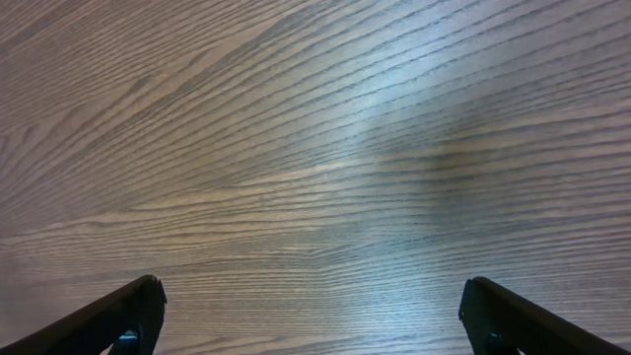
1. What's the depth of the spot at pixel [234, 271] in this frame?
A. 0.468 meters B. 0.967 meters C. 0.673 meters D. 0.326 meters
D
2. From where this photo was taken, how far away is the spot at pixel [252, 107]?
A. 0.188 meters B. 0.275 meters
B
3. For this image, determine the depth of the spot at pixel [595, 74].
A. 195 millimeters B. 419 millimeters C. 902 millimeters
A
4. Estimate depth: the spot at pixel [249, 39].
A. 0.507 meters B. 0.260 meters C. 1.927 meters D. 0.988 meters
B
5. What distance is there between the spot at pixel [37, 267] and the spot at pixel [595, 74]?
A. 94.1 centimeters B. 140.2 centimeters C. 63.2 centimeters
C
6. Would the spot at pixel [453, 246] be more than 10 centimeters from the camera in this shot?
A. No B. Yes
B
